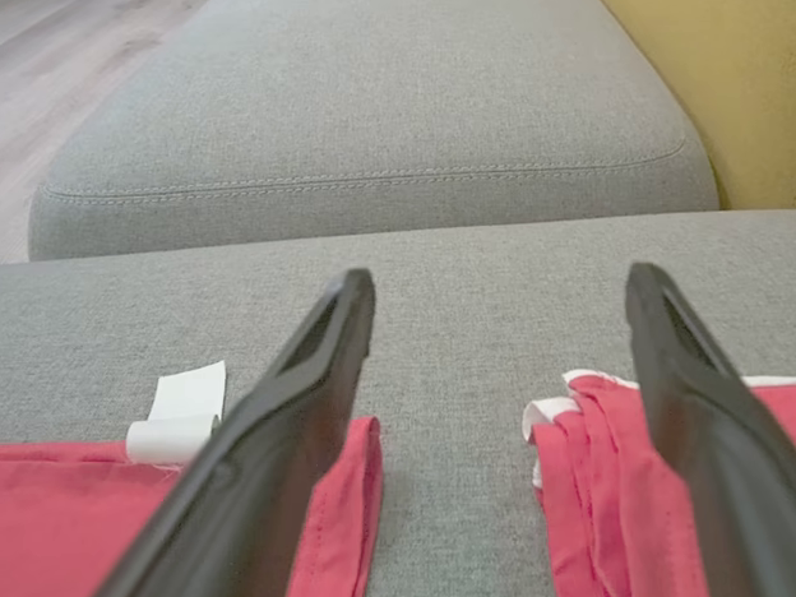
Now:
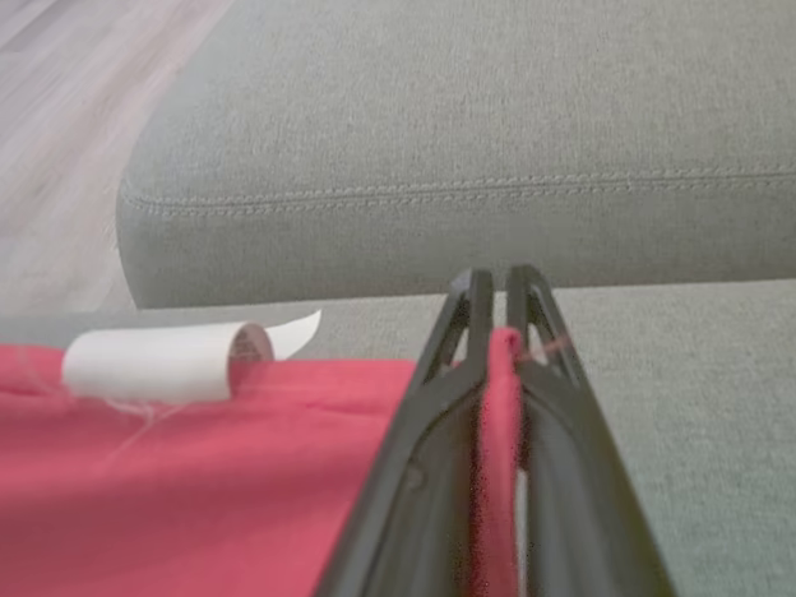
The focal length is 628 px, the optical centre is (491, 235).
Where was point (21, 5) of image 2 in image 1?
out of view
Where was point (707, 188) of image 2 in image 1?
[527, 177]
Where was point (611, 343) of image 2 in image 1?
[450, 239]
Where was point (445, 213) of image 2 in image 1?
[331, 198]
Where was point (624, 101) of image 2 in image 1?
[468, 120]
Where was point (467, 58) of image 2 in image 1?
[350, 92]
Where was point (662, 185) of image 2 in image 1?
[496, 175]
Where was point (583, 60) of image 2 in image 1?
[439, 95]
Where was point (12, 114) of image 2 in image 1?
out of view
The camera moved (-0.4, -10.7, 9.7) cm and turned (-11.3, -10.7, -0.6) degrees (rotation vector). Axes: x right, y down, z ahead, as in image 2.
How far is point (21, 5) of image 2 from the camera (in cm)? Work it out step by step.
Same point in image 1: out of view, so can't triangulate
Depth by eye: about 160.7 cm
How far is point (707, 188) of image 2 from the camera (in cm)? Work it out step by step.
Same point in image 1: (527, 177)
Lens distortion: small
Corrected for the turn = (527, 177) rotated by (11.3, 10.7, 0.6) degrees = (653, 45)
Parallax in y = 45 - 188 = -143 px
Pixels from centre = 45 - 235 = -190 px
Depth = (focal length * move down - pixels from centre * move ahead) / parallax = (628 * (-10.7) - (-190) * 9.7) / (-143) = (-6719.6 - (-1843)) / (-143) = -4876.6 / (-143) = 34.1 cm
